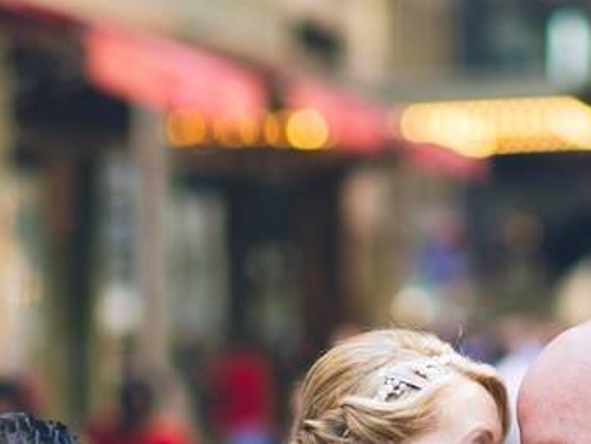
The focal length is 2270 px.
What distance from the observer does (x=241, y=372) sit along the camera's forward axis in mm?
23277

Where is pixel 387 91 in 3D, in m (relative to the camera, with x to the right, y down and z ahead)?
(1.21, -1.72, 29.87)

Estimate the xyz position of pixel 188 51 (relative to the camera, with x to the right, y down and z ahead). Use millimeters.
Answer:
(-774, -1232, 16534)

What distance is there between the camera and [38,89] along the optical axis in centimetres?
2059

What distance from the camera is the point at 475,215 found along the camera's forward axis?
62100mm

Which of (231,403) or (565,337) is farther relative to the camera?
(231,403)

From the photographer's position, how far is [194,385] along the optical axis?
27.4 m

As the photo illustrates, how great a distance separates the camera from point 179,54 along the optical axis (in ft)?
53.0

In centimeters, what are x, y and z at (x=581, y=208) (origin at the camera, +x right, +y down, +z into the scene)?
(807, -37, 6377)

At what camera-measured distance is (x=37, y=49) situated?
60.9 feet

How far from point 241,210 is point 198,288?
291cm

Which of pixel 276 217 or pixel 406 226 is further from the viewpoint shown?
pixel 406 226

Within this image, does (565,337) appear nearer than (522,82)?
Yes

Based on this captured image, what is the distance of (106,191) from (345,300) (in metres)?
10.5

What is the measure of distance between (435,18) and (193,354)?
21563 millimetres

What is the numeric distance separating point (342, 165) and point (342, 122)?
27.4ft

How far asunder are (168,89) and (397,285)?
24990mm

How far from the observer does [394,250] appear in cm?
3999

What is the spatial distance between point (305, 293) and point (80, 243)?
35.5 feet

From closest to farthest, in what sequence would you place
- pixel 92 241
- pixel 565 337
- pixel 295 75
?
1. pixel 565 337
2. pixel 295 75
3. pixel 92 241

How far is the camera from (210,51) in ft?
58.0

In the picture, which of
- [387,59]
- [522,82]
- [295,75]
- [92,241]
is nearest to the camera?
[295,75]

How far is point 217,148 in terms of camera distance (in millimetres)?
22272
